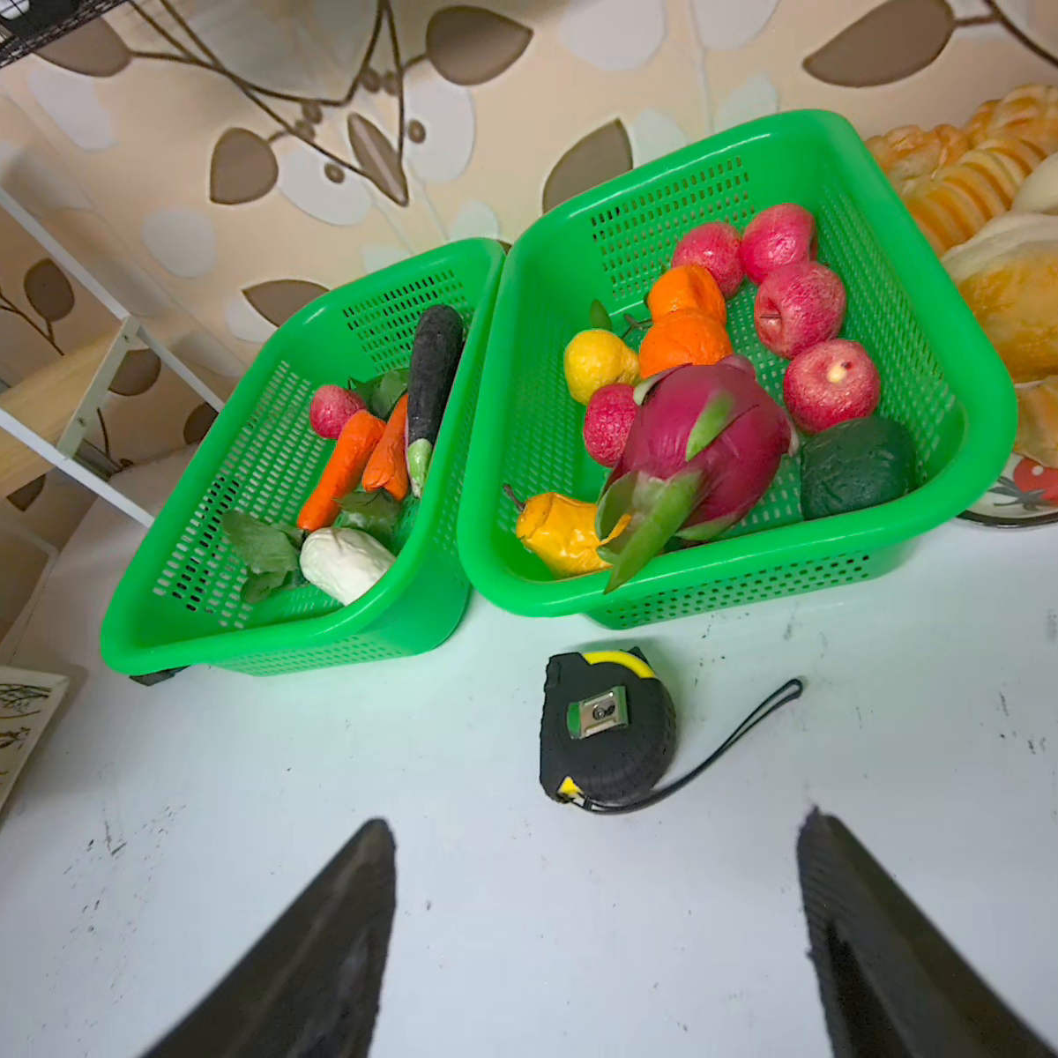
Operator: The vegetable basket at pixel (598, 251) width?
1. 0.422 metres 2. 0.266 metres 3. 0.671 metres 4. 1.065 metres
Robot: 2
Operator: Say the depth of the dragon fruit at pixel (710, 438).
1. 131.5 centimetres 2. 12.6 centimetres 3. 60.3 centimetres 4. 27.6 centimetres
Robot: 4
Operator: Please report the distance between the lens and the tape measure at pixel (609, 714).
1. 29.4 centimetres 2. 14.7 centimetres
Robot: 1
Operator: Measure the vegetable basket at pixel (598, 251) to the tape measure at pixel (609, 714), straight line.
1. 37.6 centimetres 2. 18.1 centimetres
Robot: 1
